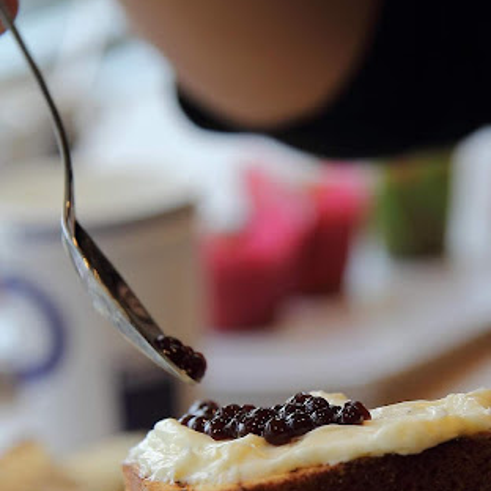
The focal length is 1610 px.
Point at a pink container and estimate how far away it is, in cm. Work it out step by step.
Position in the image: (332, 230)
Edges: (313, 295), (348, 169)
Size in the image = sqrt((348 - 313)^2 + (295 - 169)^2) = 131 px
Real size: about 6.5 cm
Depth = focal length * real size / size in the image = 1610 * 6.5 / 131 = 79.9 cm
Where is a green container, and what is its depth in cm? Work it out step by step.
Position in the image: (414, 203)
Edges: (408, 257), (420, 155)
Size in the image = sqrt((420 - 408)^2 + (257 - 155)^2) = 103 px
Real size: about 5.4 cm
Depth = focal length * real size / size in the image = 1610 * 5.4 / 103 = 84.4 cm
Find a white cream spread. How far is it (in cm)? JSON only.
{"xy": [313, 446], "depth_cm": 36.4}
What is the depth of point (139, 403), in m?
0.623
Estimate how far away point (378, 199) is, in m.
0.852
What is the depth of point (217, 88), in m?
0.673
